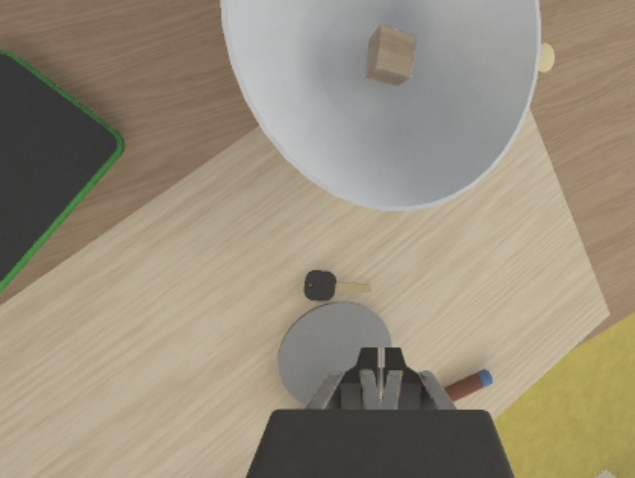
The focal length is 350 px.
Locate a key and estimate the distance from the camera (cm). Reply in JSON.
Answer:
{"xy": [329, 286], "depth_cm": 28.6}

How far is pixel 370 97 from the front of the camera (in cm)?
26.8

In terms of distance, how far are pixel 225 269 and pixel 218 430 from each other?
0.451 feet

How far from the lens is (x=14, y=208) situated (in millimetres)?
245

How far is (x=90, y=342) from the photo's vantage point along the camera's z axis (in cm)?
27.0

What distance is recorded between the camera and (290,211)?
0.905 feet

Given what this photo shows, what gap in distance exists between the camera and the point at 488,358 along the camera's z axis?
0.329m

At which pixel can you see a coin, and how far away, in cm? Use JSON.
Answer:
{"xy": [546, 58], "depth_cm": 28.6}

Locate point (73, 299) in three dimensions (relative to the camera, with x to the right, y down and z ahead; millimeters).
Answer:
(-157, 43, 264)

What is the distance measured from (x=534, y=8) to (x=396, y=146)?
0.401 feet

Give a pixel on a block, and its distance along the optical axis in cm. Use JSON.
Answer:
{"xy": [390, 55], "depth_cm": 23.9}

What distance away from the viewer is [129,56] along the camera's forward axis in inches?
9.78

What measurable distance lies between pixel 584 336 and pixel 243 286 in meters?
0.381

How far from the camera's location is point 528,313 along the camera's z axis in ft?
1.078

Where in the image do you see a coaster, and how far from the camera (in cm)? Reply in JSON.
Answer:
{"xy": [328, 345], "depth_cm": 29.3}

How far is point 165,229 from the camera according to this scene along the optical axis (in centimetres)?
26.6

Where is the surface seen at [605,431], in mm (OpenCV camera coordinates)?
(1469, 984, 1441)

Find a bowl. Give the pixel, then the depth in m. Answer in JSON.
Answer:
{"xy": [326, 20], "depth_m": 0.255}
